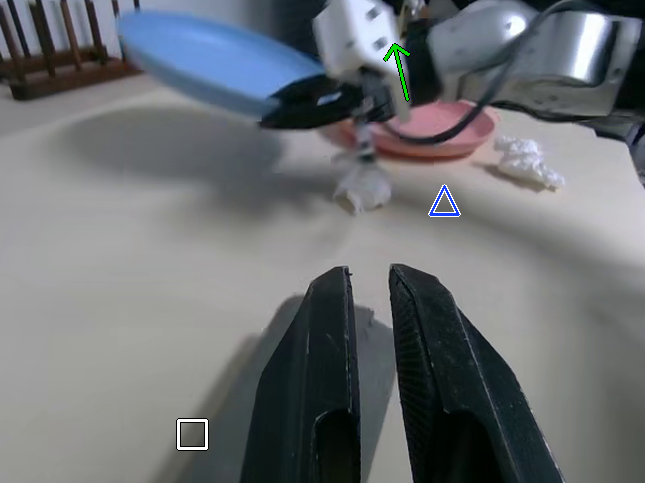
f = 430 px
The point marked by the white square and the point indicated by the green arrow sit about 23.9 cm from each other.
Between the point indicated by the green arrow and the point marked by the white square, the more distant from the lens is the point indicated by the green arrow.
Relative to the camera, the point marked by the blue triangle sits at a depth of 38.1 cm.
